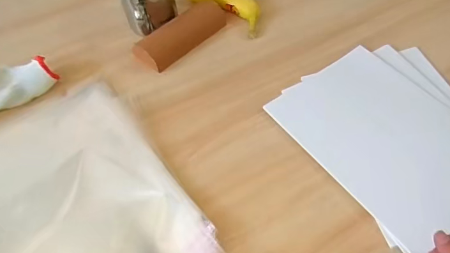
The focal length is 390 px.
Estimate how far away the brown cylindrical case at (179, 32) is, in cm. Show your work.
Edges: (142, 62), (220, 6)
Physical span ≈ 15.8 cm
Apparent span = √((220 − 142)² + (62 − 6)²) = 96 px
Distance from the camera = focal length × physical span ÷ apparent span = 390 × 15.8 ÷ 96 = 64.2 cm
